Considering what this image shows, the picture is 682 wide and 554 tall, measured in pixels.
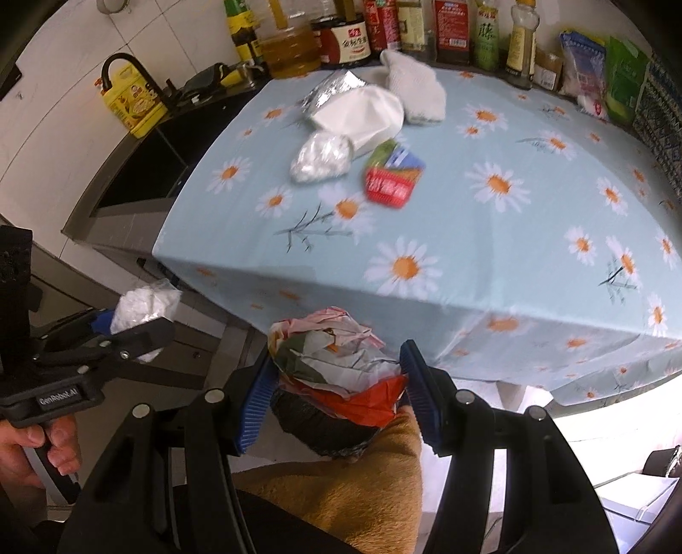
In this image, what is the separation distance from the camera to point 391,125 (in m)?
0.227

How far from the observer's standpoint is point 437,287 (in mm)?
180

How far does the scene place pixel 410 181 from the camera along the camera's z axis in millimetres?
207

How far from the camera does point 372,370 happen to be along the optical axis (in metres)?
0.097

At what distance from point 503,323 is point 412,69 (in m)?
0.261

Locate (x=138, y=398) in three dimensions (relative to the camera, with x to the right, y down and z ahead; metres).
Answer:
(-0.732, 0.426, 0.683)

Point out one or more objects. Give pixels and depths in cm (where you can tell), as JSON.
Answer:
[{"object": "daisy tablecloth", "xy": [489, 238], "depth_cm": 18.5}, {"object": "bin", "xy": [323, 431], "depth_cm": 49.7}, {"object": "foil wrapper", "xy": [328, 89], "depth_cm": 23.8}, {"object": "white plastic ball", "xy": [323, 155], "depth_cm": 20.7}, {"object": "tan cushion", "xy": [333, 481]}, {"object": "red snack packet", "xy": [392, 179], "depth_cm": 20.5}]

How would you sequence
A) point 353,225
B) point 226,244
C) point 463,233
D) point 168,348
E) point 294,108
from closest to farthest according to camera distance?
point 463,233, point 353,225, point 226,244, point 294,108, point 168,348

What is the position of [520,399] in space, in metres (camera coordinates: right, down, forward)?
(0.745, 0.476, 0.795)

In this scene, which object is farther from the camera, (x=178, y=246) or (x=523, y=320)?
(x=178, y=246)

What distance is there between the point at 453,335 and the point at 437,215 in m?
0.120

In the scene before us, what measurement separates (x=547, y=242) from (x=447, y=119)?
0.622 feet

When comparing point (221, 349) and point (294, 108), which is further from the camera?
point (221, 349)

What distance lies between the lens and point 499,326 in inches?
7.37

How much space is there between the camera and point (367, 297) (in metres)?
0.201

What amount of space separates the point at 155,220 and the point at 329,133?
0.266 m

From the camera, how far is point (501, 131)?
0.762ft

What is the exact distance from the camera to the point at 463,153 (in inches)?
8.90
